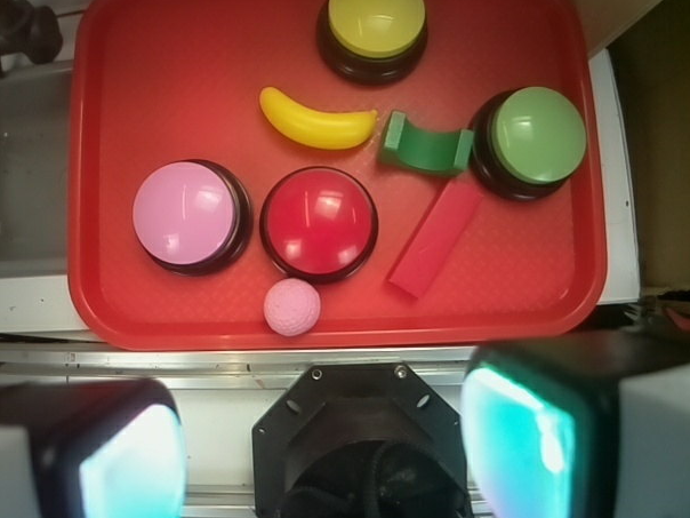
the pink button z-depth (centimetres): 24.7
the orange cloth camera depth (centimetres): Orange cloth not visible
the spot at column 71, row 300 vs the spot at column 496, row 62 farther: spot at column 496, row 62
the red tray @ column 175, row 79 depth (from camera) (centimetres): 28.4
